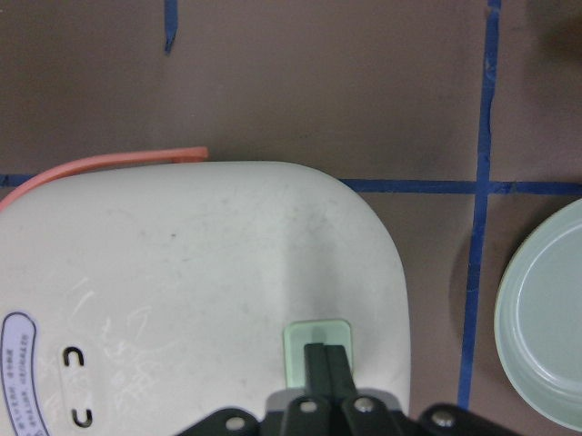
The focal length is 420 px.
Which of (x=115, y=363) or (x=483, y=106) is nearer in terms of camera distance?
(x=115, y=363)

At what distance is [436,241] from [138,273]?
0.826 ft

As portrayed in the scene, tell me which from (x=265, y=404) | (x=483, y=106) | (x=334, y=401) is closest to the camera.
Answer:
(x=334, y=401)

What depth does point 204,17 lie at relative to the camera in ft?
1.051

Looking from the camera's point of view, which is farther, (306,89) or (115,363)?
(306,89)

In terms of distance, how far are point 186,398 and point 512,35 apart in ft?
1.081

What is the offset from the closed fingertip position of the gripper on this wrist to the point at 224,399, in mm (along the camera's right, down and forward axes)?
(-39, 11, 2)

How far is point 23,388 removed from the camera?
6.46 inches

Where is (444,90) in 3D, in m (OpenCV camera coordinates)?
(0.114, -0.096, 0.323)

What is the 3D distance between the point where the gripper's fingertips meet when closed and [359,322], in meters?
0.023

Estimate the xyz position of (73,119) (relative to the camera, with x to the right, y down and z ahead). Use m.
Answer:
(-0.178, -0.076, 0.334)

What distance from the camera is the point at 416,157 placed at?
1.087 ft

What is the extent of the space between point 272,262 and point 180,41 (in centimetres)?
24.0

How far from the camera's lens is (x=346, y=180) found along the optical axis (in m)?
0.335

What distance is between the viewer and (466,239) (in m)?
0.340

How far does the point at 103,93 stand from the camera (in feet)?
1.083

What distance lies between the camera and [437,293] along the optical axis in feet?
1.138

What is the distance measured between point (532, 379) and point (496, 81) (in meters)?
0.239

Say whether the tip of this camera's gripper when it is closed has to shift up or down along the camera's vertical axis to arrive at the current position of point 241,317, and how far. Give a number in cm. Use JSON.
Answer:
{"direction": "up", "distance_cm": 2.2}

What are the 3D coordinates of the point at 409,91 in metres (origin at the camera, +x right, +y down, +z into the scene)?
(0.087, -0.096, 0.324)

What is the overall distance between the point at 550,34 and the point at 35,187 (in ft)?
1.172

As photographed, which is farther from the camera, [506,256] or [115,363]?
[506,256]

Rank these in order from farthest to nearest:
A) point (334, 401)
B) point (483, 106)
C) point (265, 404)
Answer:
point (483, 106), point (265, 404), point (334, 401)

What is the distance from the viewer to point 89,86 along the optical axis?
1.082ft

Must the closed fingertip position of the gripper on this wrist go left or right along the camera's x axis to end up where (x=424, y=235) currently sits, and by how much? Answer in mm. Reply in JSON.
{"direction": "right", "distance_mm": 93}

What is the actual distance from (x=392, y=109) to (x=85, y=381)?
0.886 ft

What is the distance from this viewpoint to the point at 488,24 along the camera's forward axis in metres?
0.315
